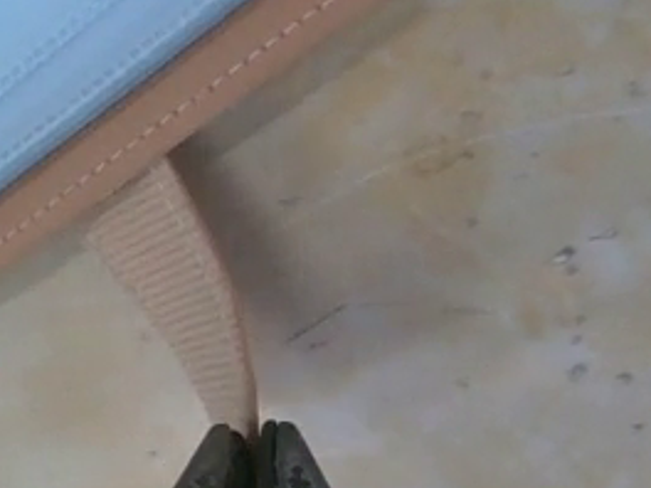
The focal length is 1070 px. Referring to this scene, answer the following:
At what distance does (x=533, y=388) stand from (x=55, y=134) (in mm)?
86

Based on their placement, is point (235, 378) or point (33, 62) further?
point (235, 378)

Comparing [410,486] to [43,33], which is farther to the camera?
[410,486]

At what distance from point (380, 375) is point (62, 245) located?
55 millimetres

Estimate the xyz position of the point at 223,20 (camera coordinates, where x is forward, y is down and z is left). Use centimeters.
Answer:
(14.2, -2.9, 1.4)

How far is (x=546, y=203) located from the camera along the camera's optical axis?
16.0cm

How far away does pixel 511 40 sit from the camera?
0.491 feet

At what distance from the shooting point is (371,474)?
18.3 centimetres

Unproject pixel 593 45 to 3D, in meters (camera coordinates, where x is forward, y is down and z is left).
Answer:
(0.150, -0.027, -0.037)

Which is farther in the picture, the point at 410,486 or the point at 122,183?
the point at 410,486

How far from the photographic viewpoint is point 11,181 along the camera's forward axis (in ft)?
0.49

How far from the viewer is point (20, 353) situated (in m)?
0.17

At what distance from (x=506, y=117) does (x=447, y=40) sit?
0.01 meters

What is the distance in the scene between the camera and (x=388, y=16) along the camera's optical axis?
149 millimetres

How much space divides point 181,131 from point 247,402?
0.05m

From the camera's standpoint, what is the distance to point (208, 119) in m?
0.15

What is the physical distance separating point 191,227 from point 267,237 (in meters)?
0.01

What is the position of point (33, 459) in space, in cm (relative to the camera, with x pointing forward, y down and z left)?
(18.5, 3.8, 5.2)

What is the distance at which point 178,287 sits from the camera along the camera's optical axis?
163 mm

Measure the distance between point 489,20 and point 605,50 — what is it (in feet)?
0.05

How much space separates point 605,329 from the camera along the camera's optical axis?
169 millimetres
